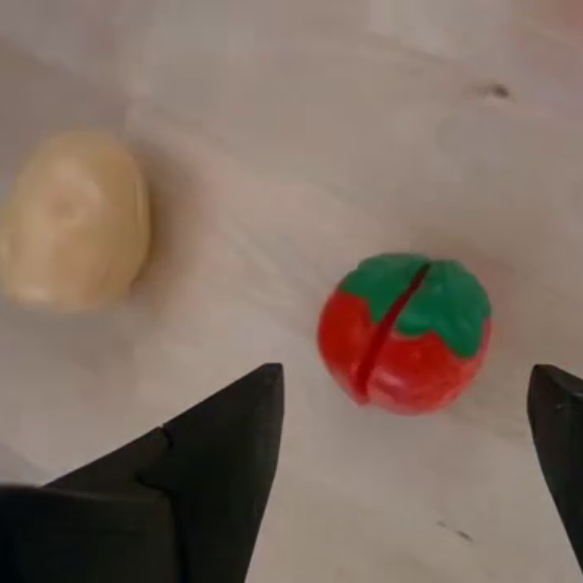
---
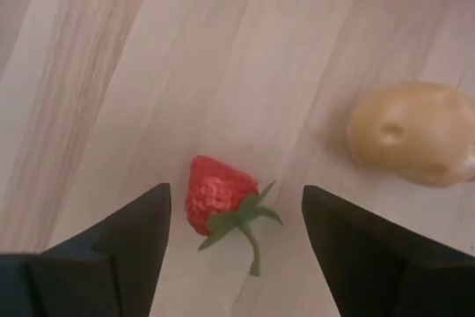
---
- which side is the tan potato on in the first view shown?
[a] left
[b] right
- [a] left
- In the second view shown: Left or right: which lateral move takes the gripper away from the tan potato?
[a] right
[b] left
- [b] left
